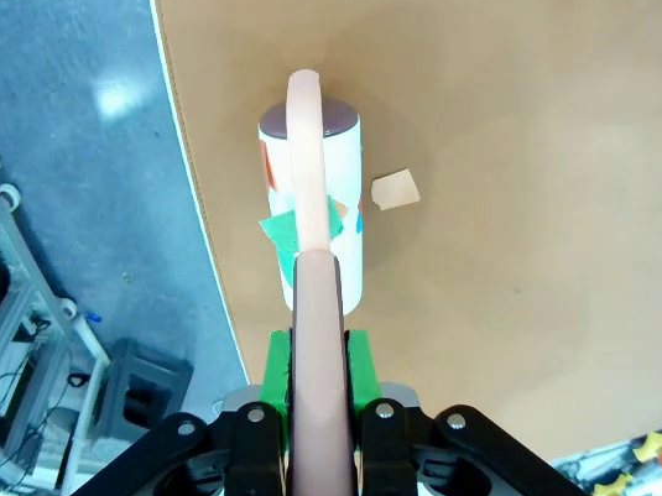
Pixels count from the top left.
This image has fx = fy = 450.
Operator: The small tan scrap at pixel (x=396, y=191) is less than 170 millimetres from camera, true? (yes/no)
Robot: no
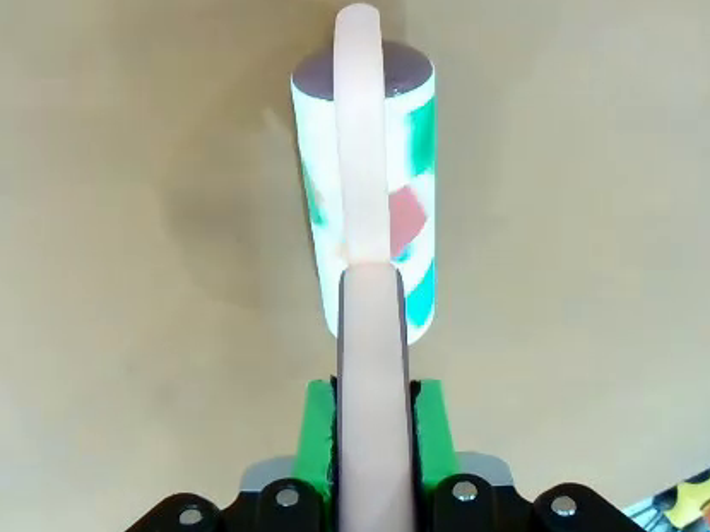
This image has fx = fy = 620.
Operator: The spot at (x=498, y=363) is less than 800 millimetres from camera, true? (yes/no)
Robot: yes
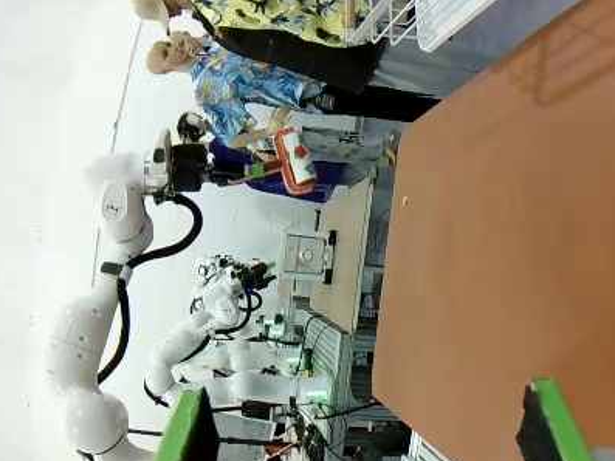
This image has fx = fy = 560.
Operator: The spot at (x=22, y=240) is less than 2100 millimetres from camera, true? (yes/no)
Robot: no
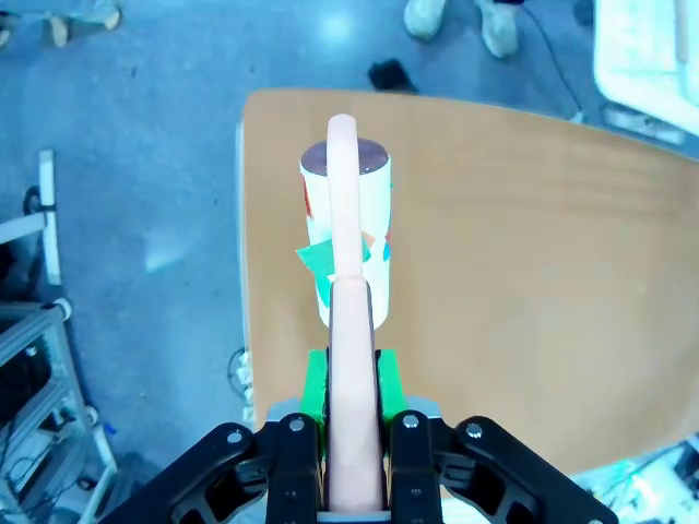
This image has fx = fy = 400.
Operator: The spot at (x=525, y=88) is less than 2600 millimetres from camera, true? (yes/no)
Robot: yes
